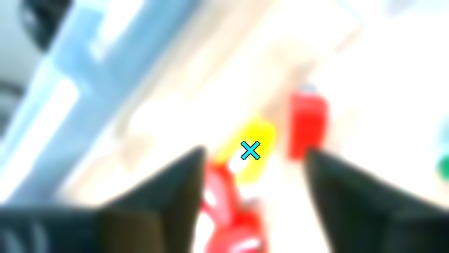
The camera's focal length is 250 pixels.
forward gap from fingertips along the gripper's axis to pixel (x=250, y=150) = 1.2 in
